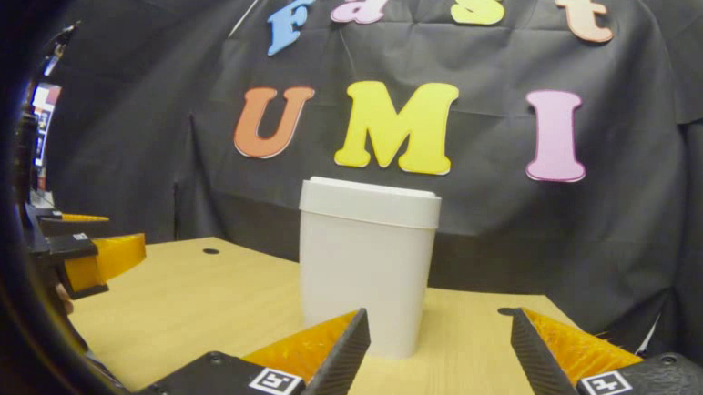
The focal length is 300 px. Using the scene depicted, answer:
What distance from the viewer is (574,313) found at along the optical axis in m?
0.593

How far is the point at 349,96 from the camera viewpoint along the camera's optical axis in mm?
902

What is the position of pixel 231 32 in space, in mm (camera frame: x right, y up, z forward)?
(-670, 852, 1110)

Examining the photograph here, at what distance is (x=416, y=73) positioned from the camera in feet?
2.677

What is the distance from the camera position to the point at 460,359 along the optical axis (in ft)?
1.270

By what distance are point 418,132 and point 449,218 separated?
0.960ft

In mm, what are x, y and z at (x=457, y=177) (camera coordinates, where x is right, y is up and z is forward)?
(285, 63, 747)

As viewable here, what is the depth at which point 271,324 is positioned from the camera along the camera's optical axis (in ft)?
1.602

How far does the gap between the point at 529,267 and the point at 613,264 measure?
258mm

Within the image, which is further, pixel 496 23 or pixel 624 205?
pixel 496 23

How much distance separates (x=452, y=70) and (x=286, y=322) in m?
0.869

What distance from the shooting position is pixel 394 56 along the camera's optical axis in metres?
0.851

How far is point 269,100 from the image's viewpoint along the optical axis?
3.331 feet

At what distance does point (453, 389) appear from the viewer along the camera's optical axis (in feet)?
1.007

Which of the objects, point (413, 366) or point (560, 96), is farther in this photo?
point (560, 96)

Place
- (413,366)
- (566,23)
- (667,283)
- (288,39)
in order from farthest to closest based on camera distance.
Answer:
(288,39) → (566,23) → (667,283) → (413,366)

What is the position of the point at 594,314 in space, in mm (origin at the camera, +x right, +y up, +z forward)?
(658, -413, 559)

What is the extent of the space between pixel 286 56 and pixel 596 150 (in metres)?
1.143

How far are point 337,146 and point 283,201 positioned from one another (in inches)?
10.44

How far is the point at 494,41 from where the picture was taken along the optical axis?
72.4cm

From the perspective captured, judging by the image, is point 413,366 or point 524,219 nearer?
point 413,366

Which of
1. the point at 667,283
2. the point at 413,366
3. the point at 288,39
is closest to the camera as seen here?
the point at 413,366

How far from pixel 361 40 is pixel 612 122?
89.0 centimetres
